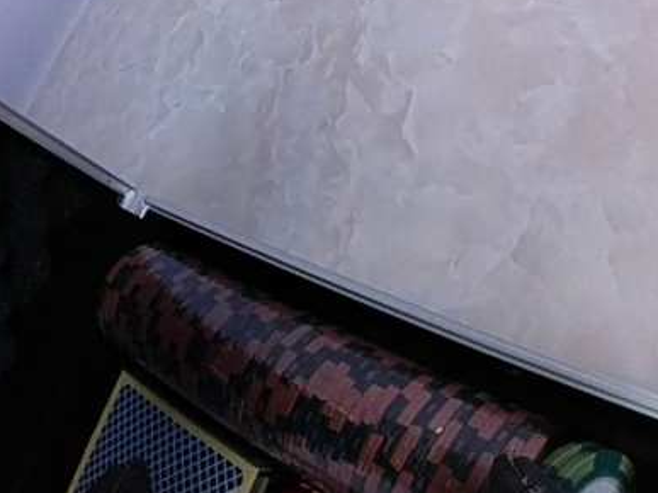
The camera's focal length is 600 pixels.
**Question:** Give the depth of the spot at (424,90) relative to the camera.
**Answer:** It's about 8.2 inches away.

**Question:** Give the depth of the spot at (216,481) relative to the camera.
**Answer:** It's about 6.3 inches away.

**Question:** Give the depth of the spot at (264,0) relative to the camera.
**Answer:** It's about 10.6 inches away.

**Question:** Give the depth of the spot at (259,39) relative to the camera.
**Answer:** It's about 10.2 inches away.

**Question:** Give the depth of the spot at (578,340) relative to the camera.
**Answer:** It's about 6.1 inches away.

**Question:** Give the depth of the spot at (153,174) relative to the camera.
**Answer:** It's about 10.2 inches away.

